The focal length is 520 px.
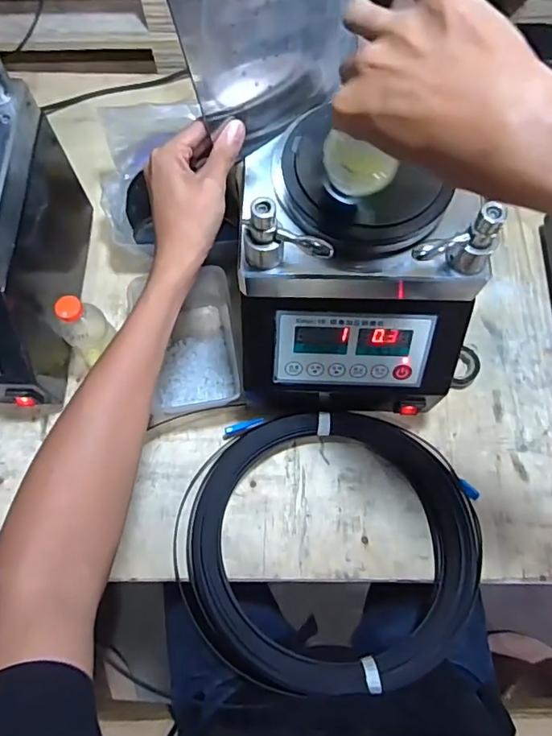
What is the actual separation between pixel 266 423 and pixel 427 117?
42.2 centimetres

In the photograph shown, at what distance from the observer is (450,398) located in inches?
25.55

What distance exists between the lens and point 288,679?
1.718ft

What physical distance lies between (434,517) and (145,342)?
0.390 meters

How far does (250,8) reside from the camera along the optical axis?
0.398 metres

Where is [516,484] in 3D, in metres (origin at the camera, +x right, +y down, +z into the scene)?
(0.287, 0.139, 0.617)

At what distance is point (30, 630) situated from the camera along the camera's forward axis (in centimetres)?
30.2

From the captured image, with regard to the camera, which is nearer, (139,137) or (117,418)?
(117,418)

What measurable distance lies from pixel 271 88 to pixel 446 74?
245 mm

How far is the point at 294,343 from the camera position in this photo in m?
0.511

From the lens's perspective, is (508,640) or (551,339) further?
(508,640)

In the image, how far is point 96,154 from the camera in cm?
76.6

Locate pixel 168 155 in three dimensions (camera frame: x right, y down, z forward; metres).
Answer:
(-0.089, -0.177, 0.428)

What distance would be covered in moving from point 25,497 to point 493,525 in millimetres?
505

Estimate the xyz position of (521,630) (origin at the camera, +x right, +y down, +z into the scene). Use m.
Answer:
(0.623, 0.668, 1.312)

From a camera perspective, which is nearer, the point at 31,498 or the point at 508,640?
the point at 31,498

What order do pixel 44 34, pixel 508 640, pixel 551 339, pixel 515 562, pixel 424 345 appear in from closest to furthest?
pixel 424 345 → pixel 515 562 → pixel 551 339 → pixel 44 34 → pixel 508 640

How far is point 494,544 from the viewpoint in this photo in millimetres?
596

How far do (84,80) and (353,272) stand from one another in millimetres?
662

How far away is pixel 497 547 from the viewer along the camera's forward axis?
0.596 m

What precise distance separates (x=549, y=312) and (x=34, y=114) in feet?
2.173

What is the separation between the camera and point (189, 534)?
1.934ft

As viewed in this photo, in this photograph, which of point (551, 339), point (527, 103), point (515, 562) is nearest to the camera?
point (527, 103)
